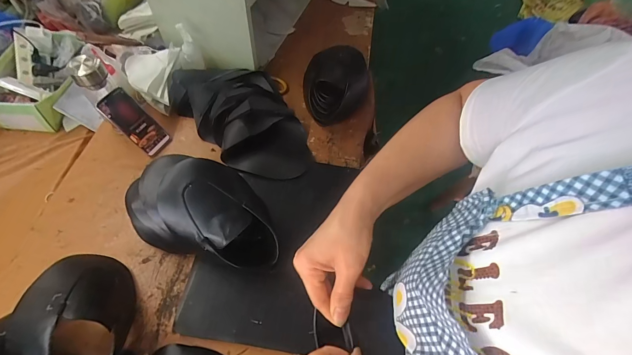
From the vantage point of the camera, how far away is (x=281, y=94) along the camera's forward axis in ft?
2.963

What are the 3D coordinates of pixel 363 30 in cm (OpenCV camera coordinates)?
(16.1, -49.4, 107.3)

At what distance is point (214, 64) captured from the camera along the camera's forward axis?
3.091ft

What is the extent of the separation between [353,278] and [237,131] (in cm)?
54.1

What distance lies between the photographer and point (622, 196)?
0.176m

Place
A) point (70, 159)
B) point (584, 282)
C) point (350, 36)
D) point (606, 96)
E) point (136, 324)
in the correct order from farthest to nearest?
point (350, 36), point (70, 159), point (136, 324), point (606, 96), point (584, 282)

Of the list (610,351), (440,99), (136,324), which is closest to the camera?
(610,351)

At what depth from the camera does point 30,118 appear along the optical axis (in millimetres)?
797

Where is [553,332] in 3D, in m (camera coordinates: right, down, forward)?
(0.127, 0.083, 0.171)

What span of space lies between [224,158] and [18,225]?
1.627 feet

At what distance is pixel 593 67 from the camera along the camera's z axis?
0.226 metres

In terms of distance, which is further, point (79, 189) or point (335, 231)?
point (79, 189)

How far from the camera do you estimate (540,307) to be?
182 millimetres

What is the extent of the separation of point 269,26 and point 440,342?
40.27 inches

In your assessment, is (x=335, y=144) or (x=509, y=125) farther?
(x=335, y=144)

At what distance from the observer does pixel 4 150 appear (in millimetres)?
786

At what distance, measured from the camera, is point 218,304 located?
0.590m

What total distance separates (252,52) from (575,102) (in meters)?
0.802

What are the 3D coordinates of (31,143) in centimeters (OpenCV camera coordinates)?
(-71.8, -8.5, 80.7)

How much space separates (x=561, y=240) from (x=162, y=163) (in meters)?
0.640

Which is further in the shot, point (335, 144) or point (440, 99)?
point (335, 144)

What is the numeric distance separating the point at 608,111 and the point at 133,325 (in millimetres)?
717

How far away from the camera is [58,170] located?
2.591ft
